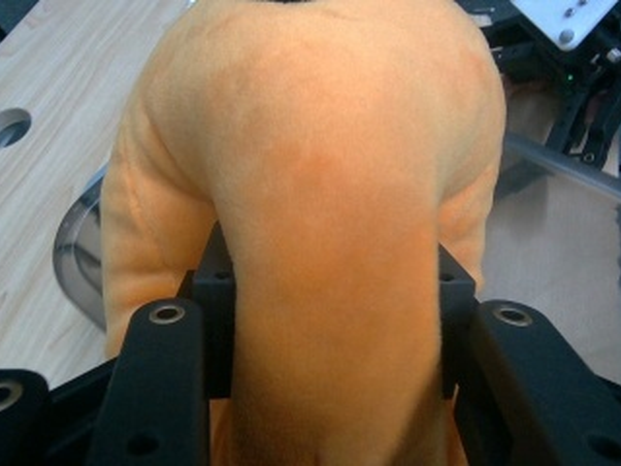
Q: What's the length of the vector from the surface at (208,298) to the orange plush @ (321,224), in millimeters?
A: 28 mm.
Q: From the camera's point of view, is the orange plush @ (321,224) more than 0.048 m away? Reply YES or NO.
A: YES.
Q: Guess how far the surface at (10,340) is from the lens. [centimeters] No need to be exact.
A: 28 cm.
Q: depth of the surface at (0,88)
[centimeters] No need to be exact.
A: 40 cm.
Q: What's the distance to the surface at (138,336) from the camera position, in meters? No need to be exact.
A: 0.07 m.
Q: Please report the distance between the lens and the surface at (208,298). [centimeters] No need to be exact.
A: 8 cm.
